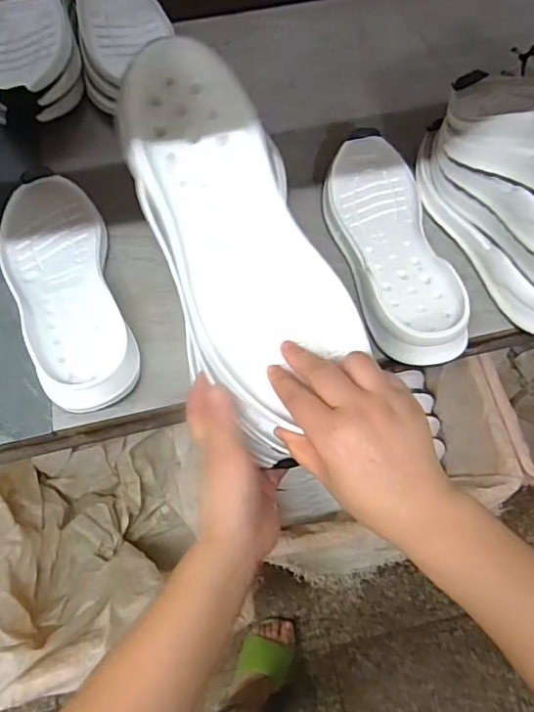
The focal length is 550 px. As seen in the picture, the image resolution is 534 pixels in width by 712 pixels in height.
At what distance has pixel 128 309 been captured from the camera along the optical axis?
55.8 centimetres

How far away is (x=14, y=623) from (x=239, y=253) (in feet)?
2.67

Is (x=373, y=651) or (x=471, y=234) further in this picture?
(x=373, y=651)

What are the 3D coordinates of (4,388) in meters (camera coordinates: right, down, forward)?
(-0.249, 0.031, 0.519)

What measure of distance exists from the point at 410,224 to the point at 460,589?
0.39 metres

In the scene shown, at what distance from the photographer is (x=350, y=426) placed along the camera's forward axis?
1.070 feet

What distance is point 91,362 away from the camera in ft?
1.63

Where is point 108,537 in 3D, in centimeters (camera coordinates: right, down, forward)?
(-32.2, 36.7, 110.9)

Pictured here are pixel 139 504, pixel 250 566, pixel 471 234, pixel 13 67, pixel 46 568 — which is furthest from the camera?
pixel 139 504

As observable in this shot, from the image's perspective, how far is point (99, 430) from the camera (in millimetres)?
514

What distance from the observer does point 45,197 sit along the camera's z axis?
23.88 inches

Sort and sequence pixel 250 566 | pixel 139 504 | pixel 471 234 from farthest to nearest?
pixel 139 504
pixel 471 234
pixel 250 566

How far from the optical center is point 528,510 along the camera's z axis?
1.38 meters

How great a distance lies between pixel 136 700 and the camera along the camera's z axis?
0.33 metres

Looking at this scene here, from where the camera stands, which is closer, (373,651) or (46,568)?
(46,568)

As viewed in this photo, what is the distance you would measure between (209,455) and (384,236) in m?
0.32

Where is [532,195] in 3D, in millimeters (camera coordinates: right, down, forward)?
(226, -137, 467)

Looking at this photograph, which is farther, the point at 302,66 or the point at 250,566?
the point at 302,66

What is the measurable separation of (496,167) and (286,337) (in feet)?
0.89

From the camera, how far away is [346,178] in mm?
624

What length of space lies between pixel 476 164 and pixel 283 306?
0.884ft

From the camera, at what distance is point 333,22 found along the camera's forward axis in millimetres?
843

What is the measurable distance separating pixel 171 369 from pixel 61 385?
10.4cm
